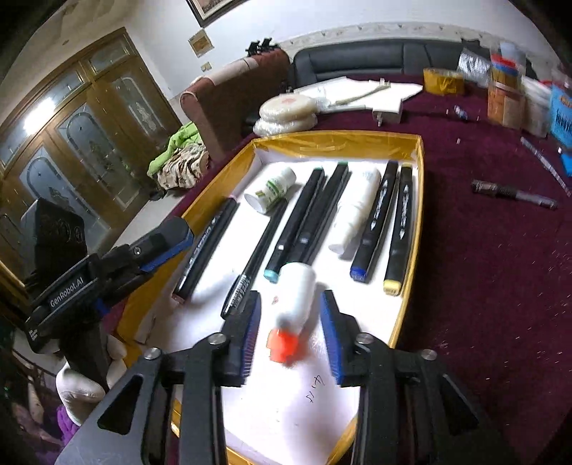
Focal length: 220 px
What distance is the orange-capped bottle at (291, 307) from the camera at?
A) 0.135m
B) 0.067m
A
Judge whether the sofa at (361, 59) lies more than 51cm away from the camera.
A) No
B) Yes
B
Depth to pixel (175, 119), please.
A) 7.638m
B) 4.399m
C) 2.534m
C
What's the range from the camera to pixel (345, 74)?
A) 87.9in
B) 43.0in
B
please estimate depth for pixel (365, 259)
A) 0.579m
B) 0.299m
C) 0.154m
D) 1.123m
C
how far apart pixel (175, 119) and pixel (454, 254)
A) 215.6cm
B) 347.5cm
B
